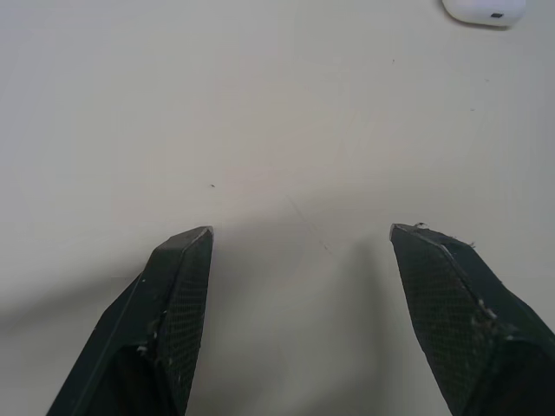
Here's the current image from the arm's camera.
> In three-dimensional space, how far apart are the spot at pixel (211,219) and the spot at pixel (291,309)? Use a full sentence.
In the real scene, the spot at pixel (211,219) and the spot at pixel (291,309) are separated by 3.8 centimeters, point to point.
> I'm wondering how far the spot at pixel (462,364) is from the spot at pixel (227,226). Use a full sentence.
The spot at pixel (227,226) and the spot at pixel (462,364) are 7.2 centimeters apart.
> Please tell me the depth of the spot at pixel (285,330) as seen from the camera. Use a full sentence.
From where the picture was taken, the spot at pixel (285,330) is about 9.8 centimeters away.
